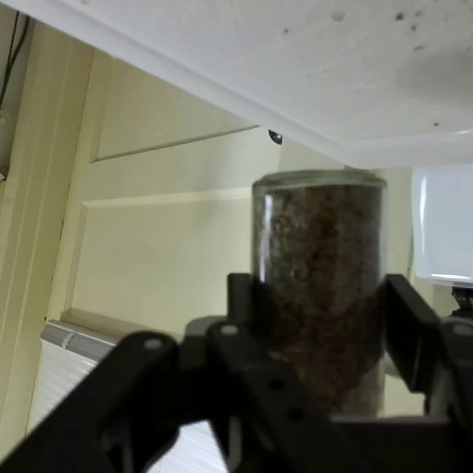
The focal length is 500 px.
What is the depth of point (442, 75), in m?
0.173
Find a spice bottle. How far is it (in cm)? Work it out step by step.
Location: (318, 208)
Edge pixels: (254, 292), (381, 293)
Size in pixels = √((381 - 254)² + (293 - 292)²) = 127 px
True size ≈ 3.7 cm
Distance from the camera = focal length · true size / size in pixels = 500 · 3.7 / 127 = 14.6 cm
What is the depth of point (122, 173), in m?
1.076
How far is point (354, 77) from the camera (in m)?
0.186
